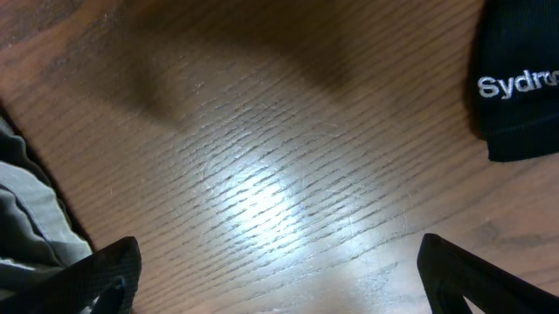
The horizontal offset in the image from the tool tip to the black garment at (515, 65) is 99 mm to the right.
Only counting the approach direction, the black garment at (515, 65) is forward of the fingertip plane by 51 mm.
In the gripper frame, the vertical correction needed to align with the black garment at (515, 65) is 57 mm up.
